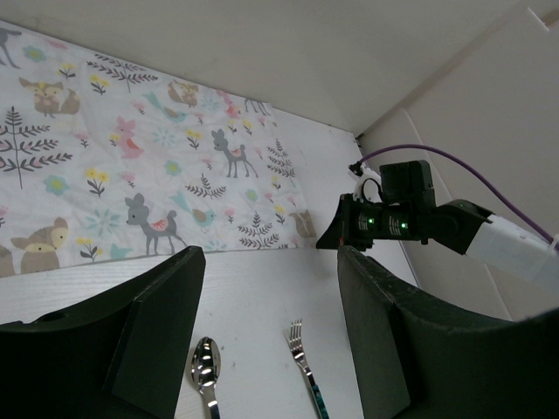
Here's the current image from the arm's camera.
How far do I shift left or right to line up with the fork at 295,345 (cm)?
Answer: right 2.7 centimeters
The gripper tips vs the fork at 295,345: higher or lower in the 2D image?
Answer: higher
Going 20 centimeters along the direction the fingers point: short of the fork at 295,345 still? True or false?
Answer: false
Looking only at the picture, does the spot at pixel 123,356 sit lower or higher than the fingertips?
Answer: lower
